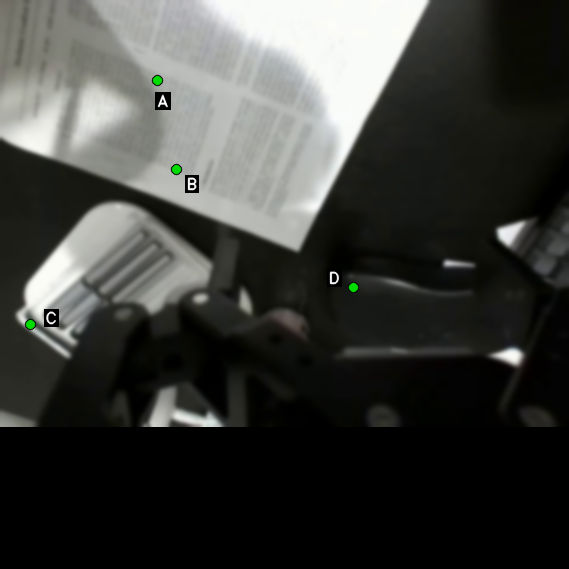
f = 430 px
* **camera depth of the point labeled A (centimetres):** 31.8
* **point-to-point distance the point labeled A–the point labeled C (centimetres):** 25.5
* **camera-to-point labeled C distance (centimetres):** 39.5
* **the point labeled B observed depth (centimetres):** 34.8
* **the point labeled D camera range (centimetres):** 34.6
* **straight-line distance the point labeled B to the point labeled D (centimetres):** 17.0
